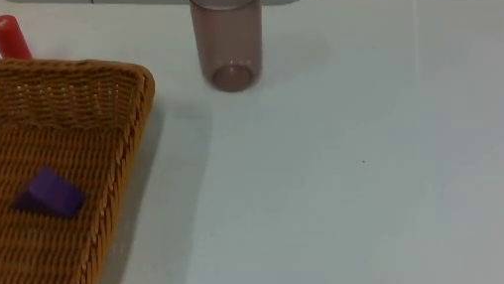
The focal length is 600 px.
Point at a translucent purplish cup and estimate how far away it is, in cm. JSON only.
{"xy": [226, 29], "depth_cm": 55.8}
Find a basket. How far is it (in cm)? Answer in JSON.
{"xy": [117, 198], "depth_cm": 45.7}
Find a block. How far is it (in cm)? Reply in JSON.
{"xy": [48, 193], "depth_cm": 49.4}
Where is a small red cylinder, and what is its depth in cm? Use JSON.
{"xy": [10, 37], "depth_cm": 62.3}
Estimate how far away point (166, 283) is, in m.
0.469
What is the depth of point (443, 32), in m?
0.674
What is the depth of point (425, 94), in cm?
60.4
